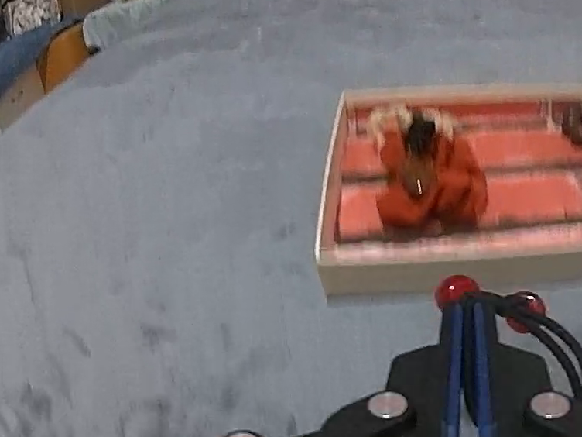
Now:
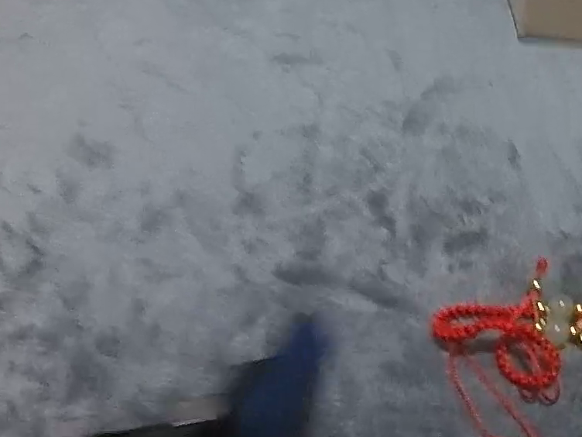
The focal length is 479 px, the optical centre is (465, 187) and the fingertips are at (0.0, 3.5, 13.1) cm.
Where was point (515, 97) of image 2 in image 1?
[305, 371]
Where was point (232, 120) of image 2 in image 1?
[117, 387]
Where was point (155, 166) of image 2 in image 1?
[75, 420]
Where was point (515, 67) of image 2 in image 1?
[313, 338]
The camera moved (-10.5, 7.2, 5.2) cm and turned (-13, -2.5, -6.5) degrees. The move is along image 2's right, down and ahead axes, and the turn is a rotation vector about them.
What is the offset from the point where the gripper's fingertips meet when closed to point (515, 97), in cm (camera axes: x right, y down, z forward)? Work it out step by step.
Match in image 1: (305, 371)
Lens distortion: too large to triangulate
Estimated depth ~ 20.4 cm
Right of the camera = (x - centre x) * depth / focal length = (515 - 465) * 20.4 / 479 = 2.1 cm
Down from the camera = (y - centre y) * depth / focal length = (97 - 187) * 20.4 / 479 = -3.8 cm
From the fingertips = (right, down, depth) - fingertips = (2.1, -3.8, 20.4) - (0.0, 3.5, 13.1) = (2.1, -7.3, 7.3) cm
Between the fingers? no
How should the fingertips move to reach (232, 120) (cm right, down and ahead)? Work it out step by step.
Match in image 1: (117, 387)
Lens distortion: too large to triangulate
Estimated depth ~ 17.9 cm
Right of the camera ~ -9.6 cm
Down from the camera ~ -2.7 cm
From the fingertips = (right, down, depth) - fingertips = (-9.6, -2.7, 17.9) - (0.0, 3.5, 13.1) = (-9.6, -6.2, 4.8) cm
Between the fingers? no
